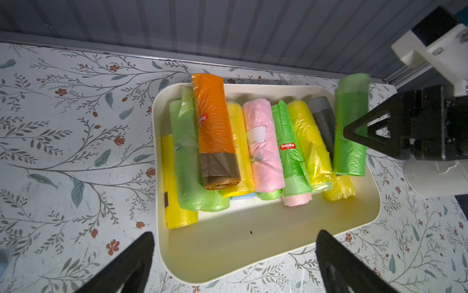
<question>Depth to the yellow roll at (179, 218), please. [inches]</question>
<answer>8.7 inches</answer>
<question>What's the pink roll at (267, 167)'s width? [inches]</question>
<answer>1.7 inches</answer>
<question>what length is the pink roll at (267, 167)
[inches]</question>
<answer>5.2 inches</answer>
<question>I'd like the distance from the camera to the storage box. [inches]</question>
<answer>10.7 inches</answer>
